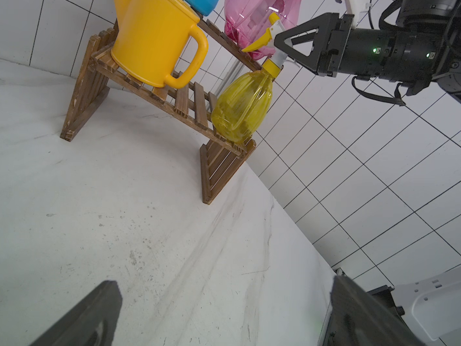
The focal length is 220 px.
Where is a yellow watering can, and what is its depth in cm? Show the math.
Position in the image: (157, 20)
Edges: (118, 28), (197, 26)
Apparent span = sqrt((197 - 118)^2 + (28 - 26)^2) = 79 px
Physical span ≈ 11.1 cm
Distance from the camera = focal length * physical span / apparent span = 220 * 11.1 / 79 = 30.9 cm
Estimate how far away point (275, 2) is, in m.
0.360
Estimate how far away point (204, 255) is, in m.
0.377
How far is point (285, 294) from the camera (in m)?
0.439
